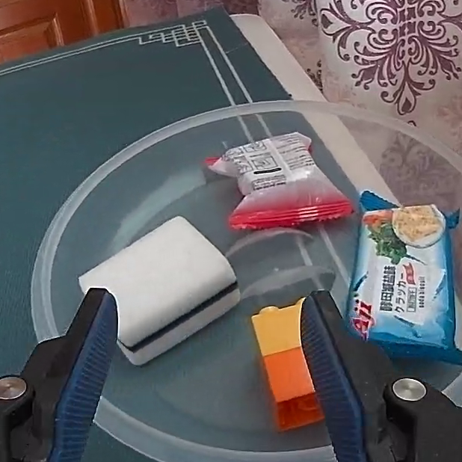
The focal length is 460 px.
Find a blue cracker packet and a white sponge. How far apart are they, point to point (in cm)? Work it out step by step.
Blue cracker packet: at (401, 281), depth ≈ 18.2 cm
White sponge: at (169, 281), depth ≈ 19.3 cm
Gap in the image plane ≈ 10.0 cm
Depth gap = 19.3 - 18.2 = 1.1 cm
Distance = sqrt(gap in the image plane^2 + depth gap^2) = sqrt(10.0^2 + 1.1^2) = 10.1 cm
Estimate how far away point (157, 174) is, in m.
0.281
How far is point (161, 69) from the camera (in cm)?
45.4
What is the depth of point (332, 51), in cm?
32.0
